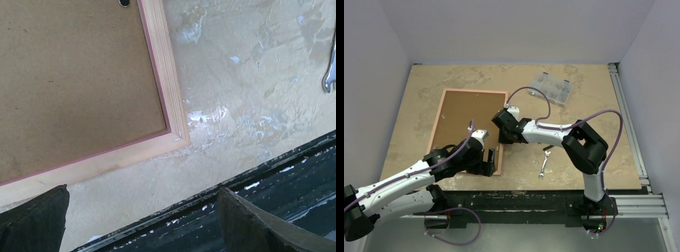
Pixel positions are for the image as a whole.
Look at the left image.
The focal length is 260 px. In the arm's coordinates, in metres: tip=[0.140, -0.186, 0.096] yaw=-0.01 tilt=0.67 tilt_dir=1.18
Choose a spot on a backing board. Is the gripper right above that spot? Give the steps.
Backing board: pixel (15, 92)
Where the gripper would land: (122, 160)
Error right in the picture ≈ -0.074 m
Error up in the picture ≈ 0.054 m
Picture right, in the arm's axes = (cos(yaw), sin(yaw)) = (cos(-0.01), sin(-0.01)) = (1.000, -0.010)
Picture up, in the arm's axes = (-sin(yaw), cos(yaw)) = (0.010, 1.000)
Move = error right × picture right + error up × picture up = -0.074 × (1.000, -0.010) + 0.054 × (0.010, 1.000) = (-0.073, 0.055) m
New position = tip + move = (0.140, -0.186) + (-0.073, 0.055) = (0.067, -0.131) m
Distance to move = √((-0.073)² + 0.055²) = 0.091 m
Lined up (within 0.02 m)? 0.091 ≥ 0.02, so no
